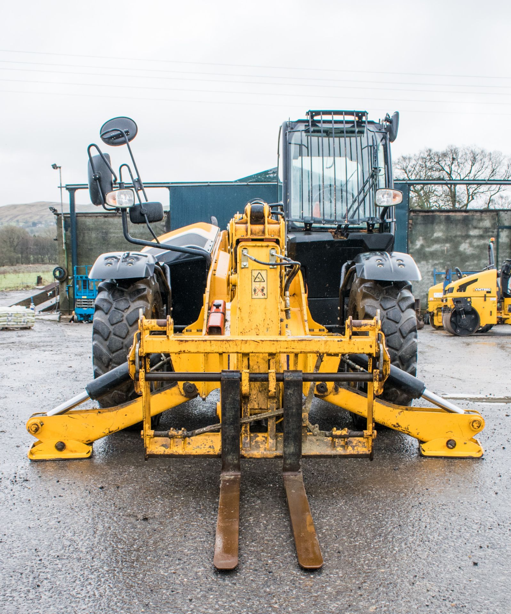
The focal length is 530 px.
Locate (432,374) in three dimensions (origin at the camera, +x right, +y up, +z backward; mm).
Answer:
(2379, -913, -7145)

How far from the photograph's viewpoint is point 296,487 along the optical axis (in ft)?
9.59

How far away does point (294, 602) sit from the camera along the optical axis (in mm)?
2051

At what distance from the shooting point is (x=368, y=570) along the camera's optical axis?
228 centimetres

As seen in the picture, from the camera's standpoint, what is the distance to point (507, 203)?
2670 cm

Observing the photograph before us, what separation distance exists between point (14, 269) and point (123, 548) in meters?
44.6

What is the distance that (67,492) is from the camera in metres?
3.10

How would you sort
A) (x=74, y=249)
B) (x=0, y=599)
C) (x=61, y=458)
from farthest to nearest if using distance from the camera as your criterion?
(x=74, y=249), (x=61, y=458), (x=0, y=599)

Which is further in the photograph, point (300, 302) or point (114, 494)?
point (300, 302)

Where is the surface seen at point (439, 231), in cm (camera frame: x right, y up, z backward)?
(665, 275, -1925)

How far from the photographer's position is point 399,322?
407 cm

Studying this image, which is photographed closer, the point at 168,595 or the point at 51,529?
the point at 168,595

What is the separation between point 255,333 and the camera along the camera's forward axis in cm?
327

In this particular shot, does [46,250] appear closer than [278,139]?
No

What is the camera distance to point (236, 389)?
2916 millimetres

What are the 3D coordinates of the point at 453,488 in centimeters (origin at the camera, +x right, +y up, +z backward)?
(117, -107, -314)

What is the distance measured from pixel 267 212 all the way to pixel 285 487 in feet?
5.76

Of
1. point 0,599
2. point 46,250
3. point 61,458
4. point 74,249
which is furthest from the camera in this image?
point 46,250

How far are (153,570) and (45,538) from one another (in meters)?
0.64

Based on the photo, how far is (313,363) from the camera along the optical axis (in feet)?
10.9

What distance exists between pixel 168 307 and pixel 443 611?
344 cm

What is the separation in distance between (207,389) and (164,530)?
0.93 metres

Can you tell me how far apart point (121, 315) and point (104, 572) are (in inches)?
85.2
